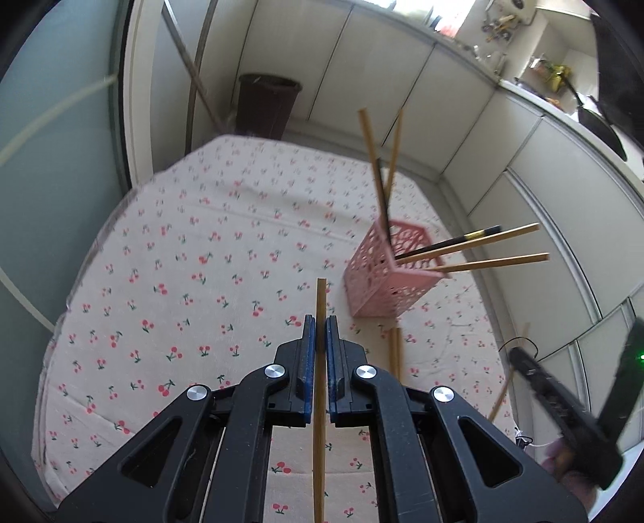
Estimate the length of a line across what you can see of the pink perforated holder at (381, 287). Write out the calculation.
True size ≈ 12.6 cm
Edge pixels: (349, 304), (427, 233)
Size in pixels = √((427 - 349)² + (304 - 233)²) = 105 px
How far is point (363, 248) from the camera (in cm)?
28.4
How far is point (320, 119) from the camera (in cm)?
106.9
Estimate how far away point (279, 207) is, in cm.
36.6
